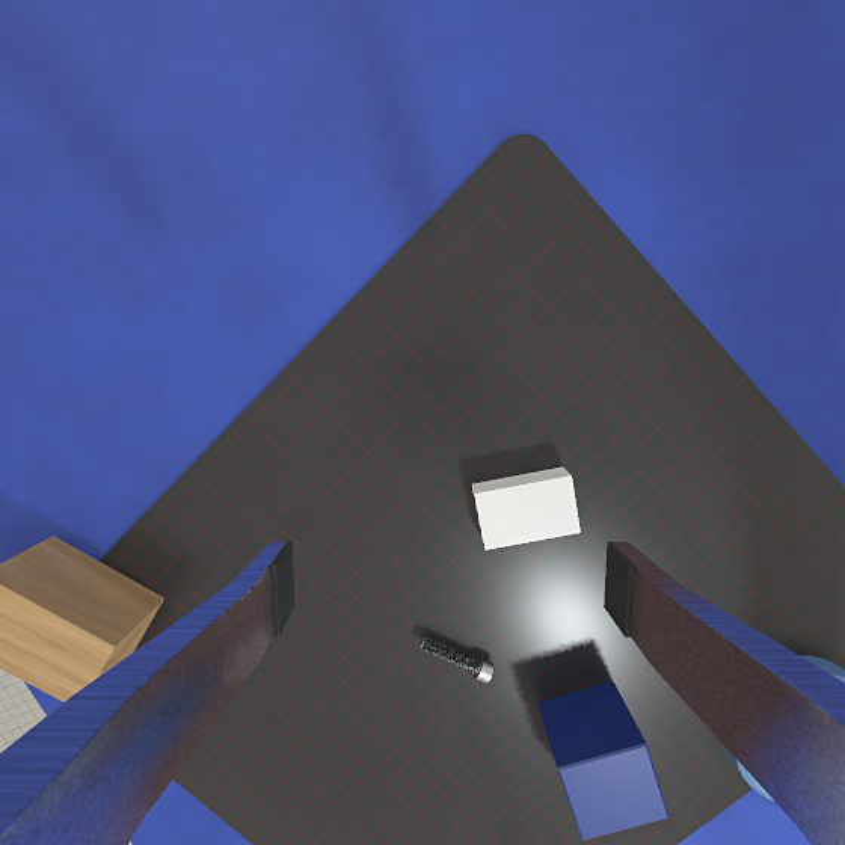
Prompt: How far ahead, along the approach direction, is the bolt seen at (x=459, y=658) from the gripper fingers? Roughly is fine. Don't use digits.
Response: twelve centimetres

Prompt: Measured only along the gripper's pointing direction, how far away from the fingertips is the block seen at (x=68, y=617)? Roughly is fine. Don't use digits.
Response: eight centimetres

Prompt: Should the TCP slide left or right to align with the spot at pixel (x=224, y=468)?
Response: left

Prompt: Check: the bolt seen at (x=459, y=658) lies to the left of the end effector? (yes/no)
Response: no

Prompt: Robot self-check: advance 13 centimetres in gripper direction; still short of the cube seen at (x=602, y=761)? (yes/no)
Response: no

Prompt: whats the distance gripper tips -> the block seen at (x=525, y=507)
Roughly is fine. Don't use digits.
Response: twelve centimetres

